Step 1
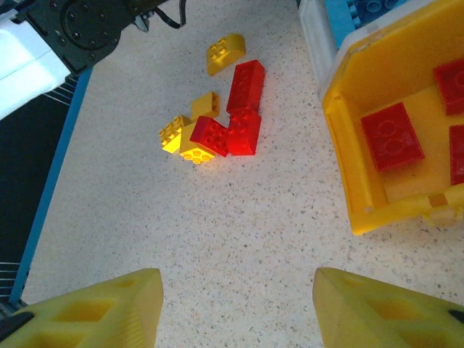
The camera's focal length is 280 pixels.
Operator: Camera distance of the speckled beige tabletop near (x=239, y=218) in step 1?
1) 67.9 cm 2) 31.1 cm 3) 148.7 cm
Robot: 2
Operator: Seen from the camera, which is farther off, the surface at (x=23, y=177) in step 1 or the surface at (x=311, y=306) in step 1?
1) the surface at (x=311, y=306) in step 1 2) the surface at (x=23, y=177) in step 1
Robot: 2
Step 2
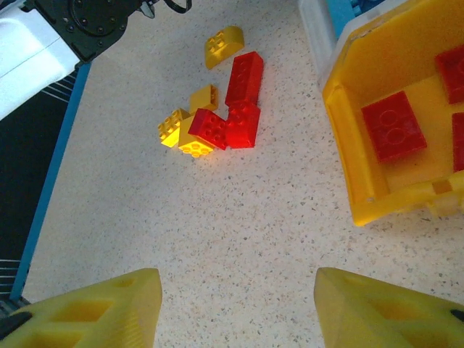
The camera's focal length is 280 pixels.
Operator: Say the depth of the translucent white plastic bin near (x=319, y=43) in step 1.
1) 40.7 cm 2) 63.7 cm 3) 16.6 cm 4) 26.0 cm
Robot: 4
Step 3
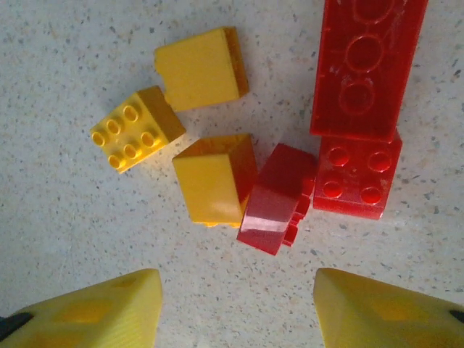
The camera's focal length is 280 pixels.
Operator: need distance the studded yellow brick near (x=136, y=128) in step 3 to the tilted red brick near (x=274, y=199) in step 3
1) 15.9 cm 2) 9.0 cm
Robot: 2
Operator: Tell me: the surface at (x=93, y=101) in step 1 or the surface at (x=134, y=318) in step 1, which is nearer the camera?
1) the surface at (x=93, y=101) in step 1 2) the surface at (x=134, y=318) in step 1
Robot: 2
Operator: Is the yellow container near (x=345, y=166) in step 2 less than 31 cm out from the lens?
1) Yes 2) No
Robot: 1
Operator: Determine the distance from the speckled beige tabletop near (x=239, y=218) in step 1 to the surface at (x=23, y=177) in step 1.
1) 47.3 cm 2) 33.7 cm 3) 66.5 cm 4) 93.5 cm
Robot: 3
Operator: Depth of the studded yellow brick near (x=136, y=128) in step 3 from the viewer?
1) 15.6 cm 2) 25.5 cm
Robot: 1
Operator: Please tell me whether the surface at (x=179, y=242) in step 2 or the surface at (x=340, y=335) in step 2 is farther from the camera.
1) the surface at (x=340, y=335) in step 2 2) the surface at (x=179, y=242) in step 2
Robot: 2
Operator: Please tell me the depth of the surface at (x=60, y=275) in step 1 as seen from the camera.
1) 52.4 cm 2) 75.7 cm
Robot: 1
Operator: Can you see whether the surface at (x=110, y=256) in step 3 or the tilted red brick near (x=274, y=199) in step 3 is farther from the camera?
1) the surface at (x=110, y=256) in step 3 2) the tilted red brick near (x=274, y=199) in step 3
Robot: 1
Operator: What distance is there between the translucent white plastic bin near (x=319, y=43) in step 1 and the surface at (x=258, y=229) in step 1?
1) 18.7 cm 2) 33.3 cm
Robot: 1
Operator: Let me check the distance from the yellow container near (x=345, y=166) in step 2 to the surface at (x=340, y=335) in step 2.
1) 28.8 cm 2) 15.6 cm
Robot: 2
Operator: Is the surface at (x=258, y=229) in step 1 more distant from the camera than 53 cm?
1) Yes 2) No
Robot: 2
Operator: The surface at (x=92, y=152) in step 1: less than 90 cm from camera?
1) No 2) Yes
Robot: 2
